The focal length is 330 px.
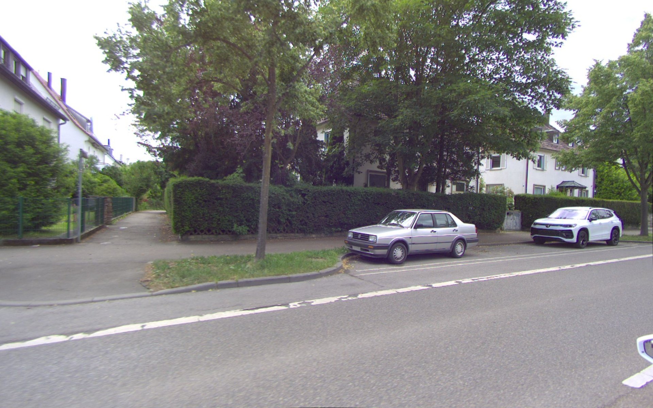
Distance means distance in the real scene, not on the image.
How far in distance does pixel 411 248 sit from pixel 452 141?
13111mm

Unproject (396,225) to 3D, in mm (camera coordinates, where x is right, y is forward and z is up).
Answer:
(1840, 9173, -516)

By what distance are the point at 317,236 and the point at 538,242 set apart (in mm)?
9343

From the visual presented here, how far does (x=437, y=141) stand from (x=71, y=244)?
16987mm

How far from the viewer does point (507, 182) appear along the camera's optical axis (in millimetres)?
31817

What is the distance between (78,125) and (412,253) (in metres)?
32.9

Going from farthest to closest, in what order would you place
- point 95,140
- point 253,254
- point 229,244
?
point 95,140
point 229,244
point 253,254

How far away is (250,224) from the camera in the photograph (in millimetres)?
11543

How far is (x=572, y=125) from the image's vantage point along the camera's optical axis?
60.6ft

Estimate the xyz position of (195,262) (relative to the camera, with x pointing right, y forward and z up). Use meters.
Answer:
(-2.85, 7.13, -1.14)

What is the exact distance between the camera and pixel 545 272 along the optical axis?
25.2ft

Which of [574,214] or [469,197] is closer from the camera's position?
[574,214]

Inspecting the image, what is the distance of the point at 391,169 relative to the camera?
68.0 feet

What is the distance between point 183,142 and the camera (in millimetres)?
13969

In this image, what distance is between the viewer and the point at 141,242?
9.77 meters

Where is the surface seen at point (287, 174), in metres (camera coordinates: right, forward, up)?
(-1.68, 13.55, 1.23)

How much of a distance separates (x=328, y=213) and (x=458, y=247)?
4.80 m

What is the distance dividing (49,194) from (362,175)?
53.3ft

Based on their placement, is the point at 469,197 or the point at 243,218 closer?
the point at 243,218

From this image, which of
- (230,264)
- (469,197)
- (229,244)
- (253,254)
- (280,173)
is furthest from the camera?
(469,197)

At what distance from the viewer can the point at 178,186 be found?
10.2m

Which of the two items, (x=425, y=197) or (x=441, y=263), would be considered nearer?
(x=441, y=263)

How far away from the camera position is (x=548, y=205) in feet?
65.3
